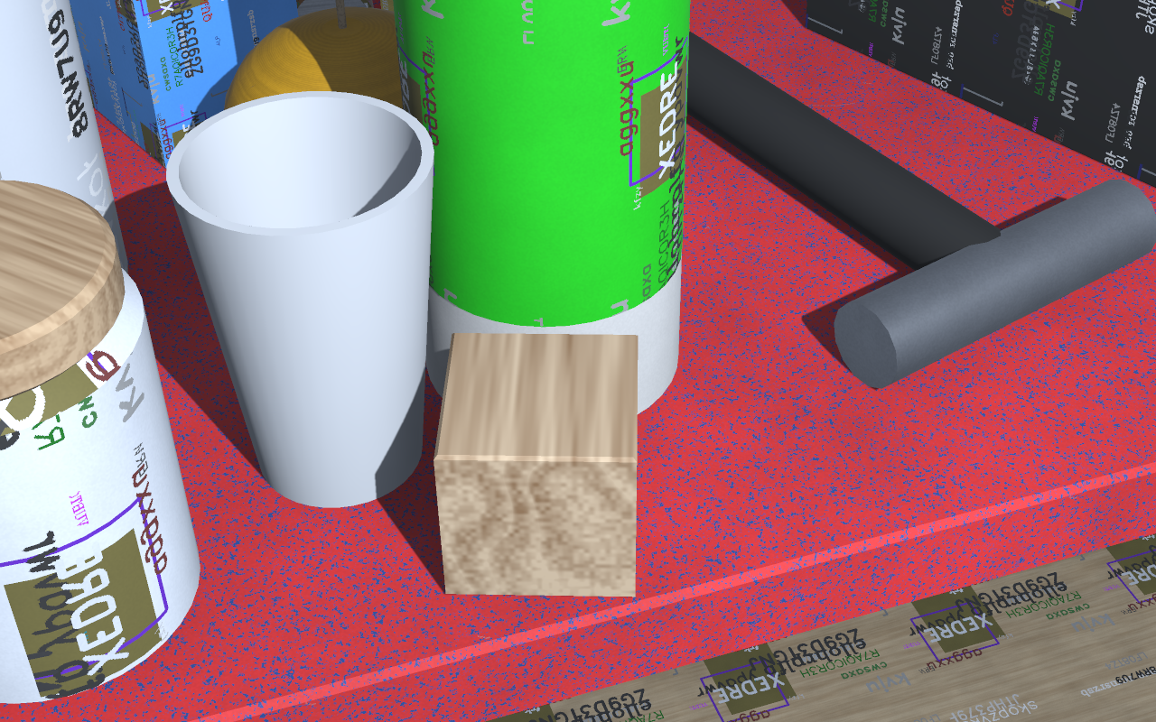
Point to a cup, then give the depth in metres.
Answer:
(317,289), 0.404 metres

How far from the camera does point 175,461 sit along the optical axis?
0.410 meters

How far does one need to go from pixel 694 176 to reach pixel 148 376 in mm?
252

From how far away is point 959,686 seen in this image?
4.993 feet

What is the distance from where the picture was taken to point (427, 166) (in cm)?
41.3

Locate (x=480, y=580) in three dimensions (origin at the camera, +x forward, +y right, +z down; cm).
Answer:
(43.1, -2.5, 5.6)

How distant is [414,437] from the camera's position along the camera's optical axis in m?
0.462

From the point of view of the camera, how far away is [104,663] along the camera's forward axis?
40.3cm

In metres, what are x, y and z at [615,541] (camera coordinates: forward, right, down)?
(0.420, 0.009, 0.045)

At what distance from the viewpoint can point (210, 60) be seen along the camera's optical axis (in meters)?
0.581

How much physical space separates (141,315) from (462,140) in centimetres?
9.3

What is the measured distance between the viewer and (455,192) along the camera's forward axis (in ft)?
1.436

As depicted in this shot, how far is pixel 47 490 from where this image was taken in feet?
1.200

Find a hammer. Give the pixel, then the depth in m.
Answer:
(918, 227), 0.523 m

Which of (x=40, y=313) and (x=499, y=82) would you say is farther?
(x=499, y=82)

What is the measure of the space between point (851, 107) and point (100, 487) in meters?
0.340

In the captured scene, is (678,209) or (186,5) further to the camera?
(186,5)

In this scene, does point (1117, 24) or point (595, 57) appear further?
point (1117, 24)

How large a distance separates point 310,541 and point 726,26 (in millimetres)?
309
